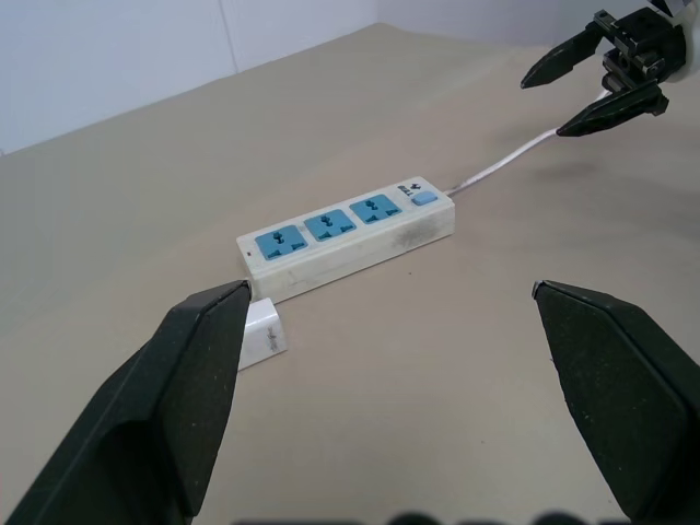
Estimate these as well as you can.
the surface at 403,213 z-depth	0.352 m
the surface at 174,224 z-depth	0.435 m
the surface at 214,448 z-depth	0.078 m
the surface at 652,485 z-depth	0.064 m
the surface at 338,354 z-depth	0.297 m
the surface at 159,477 z-depth	0.064 m
